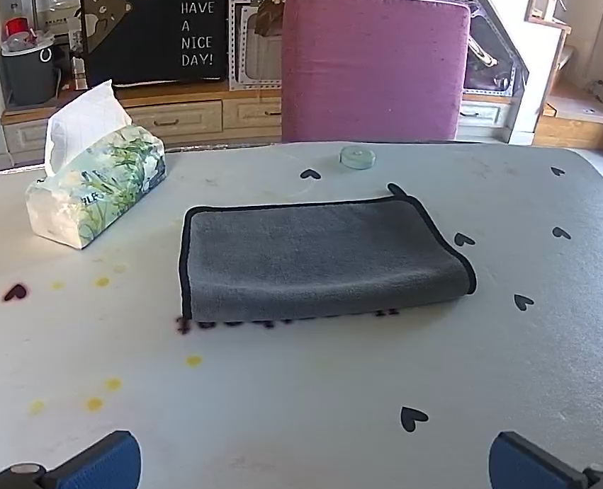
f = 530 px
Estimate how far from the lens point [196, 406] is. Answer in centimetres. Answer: Close to 41.4 centimetres.
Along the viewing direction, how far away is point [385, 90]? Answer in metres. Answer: Point [385, 90] sits about 2.004 metres away.
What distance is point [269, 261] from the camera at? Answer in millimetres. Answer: The camera is 546 millimetres from point [269, 261].
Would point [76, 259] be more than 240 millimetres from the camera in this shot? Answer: yes
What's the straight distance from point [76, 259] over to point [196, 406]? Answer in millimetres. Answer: I get 242 millimetres.
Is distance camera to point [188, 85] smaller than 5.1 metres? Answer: yes
